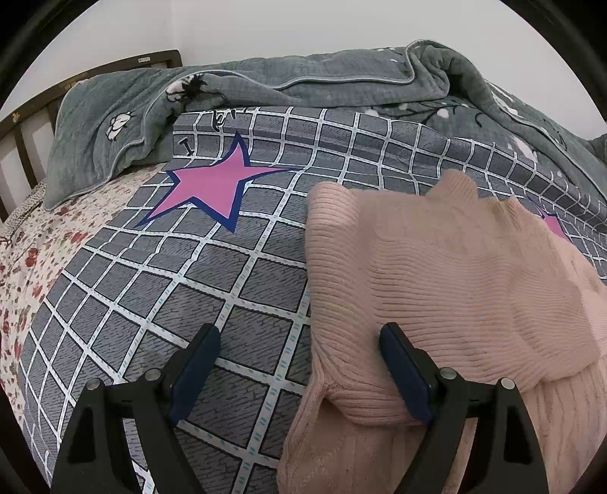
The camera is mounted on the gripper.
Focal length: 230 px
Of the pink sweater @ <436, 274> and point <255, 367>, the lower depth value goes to point <255, 367>.
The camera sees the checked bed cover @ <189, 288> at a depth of 14 centimeters.
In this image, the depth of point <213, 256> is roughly 16 centimeters.
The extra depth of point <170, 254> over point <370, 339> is 6 centimeters.
